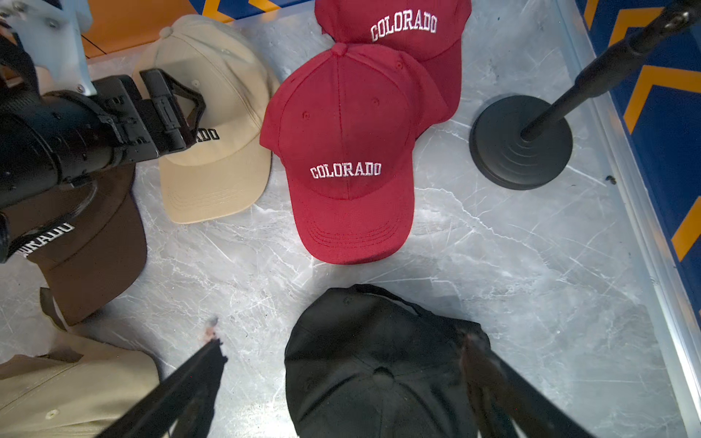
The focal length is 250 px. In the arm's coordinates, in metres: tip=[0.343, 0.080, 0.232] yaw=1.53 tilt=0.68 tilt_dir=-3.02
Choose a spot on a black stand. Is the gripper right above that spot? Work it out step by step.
Black stand: pixel (519, 139)
Going straight down, the gripper lands at: (363, 303)
Offset right in the picture ≈ 0.189 m
Offset up in the picture ≈ 0.176 m
Picture right, in the arm's axes = (cos(yaw), sin(yaw)) = (cos(1.53), sin(1.53)) = (0.041, 0.999)
Picture up, in the arm's axes = (-sin(yaw), cos(yaw)) = (-0.999, 0.041)
Move = offset right × picture right + offset up × picture up = 0.189 × (0.041, 0.999) + 0.176 × (-0.999, 0.041) = (-0.168, 0.196) m
Goal = tip + move = (0.343, 0.080) + (-0.168, 0.196) = (0.175, 0.276) m
Length of the move = √((-0.168)² + 0.196²) = 0.258 m
Lined up (within 0.02 m)? 0.258 ≥ 0.02, so no
